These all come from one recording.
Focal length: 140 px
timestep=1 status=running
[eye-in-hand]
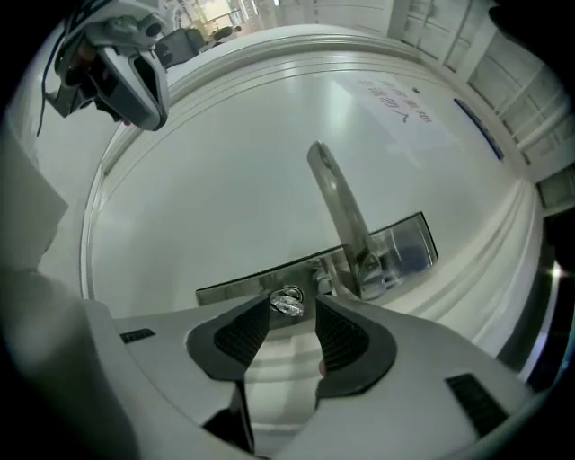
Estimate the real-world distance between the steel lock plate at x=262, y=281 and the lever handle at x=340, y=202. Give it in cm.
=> Around 11.9 cm
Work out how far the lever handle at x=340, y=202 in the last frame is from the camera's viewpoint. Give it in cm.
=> Around 9.3 cm
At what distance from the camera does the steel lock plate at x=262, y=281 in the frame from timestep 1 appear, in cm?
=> Around 14.9 cm
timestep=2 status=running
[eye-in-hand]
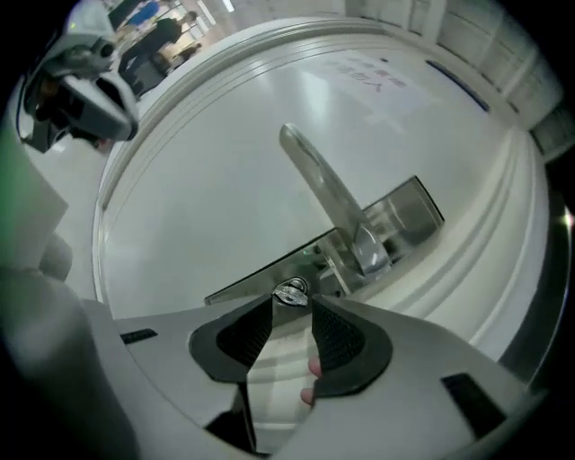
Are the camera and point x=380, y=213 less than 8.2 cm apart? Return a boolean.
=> False
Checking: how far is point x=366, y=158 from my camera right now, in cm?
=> Around 14.9 cm
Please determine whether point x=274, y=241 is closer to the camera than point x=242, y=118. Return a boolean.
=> True
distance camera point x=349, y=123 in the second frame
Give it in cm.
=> Around 16.2 cm
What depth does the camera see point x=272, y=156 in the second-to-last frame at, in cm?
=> Around 19.0 cm
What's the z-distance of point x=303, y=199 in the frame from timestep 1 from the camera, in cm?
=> Around 16.9 cm
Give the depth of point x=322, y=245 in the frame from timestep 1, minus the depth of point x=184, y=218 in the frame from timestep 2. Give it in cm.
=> -4.3 cm
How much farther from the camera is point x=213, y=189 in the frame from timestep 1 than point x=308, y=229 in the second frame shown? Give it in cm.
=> 4.2 cm
